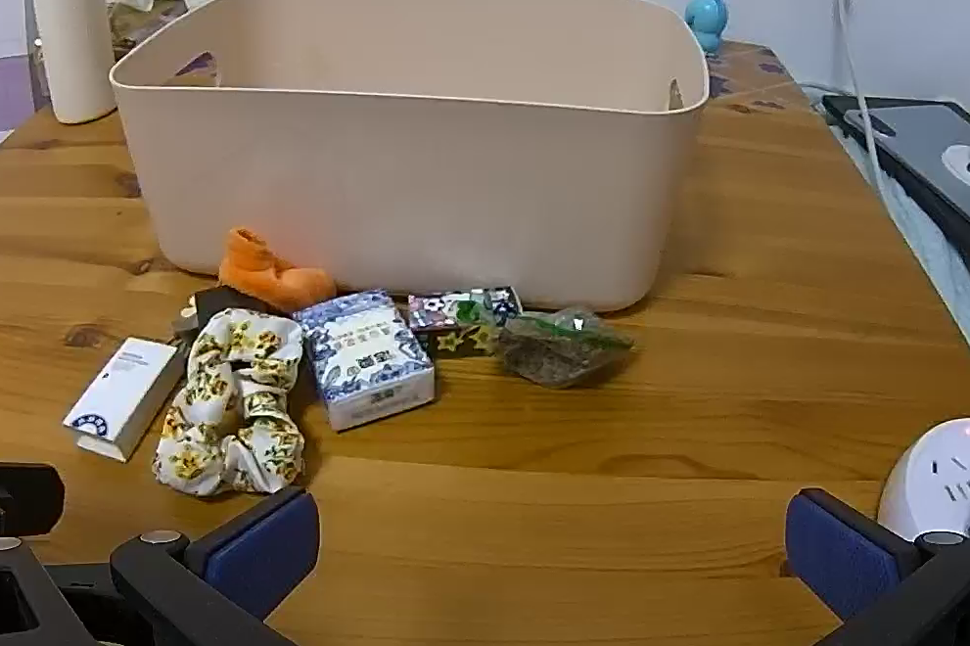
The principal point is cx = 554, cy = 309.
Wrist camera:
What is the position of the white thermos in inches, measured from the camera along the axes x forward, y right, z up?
18.1, -15.7, 9.3
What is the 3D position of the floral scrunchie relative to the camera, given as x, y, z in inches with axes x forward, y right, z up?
10.5, -5.1, -1.2
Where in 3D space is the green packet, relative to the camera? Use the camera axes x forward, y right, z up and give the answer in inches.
11.9, 0.0, -0.4
